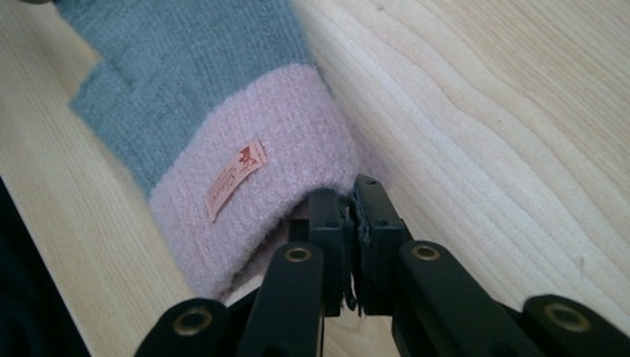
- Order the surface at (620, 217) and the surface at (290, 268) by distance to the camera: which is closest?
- Between the surface at (620, 217) and the surface at (290, 268), the lens is nearest to the surface at (290, 268).
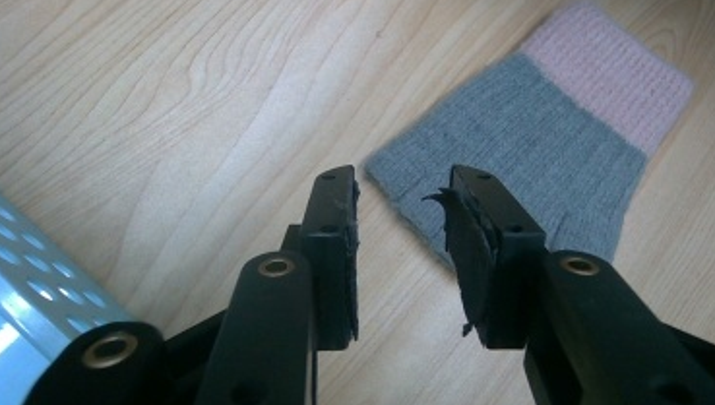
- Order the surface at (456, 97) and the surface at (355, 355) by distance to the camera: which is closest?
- Between the surface at (456, 97) and the surface at (355, 355), the lens is nearest to the surface at (355, 355).
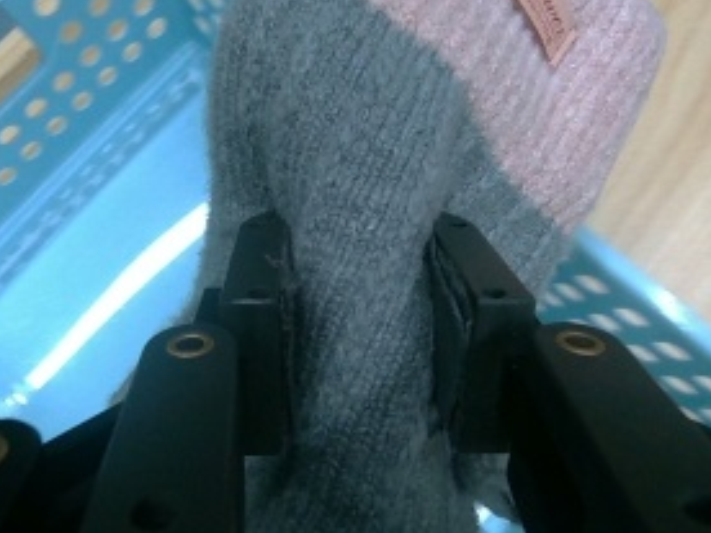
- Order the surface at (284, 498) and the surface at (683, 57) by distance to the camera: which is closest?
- Between the surface at (284, 498) and the surface at (683, 57), the lens is nearest to the surface at (284, 498).
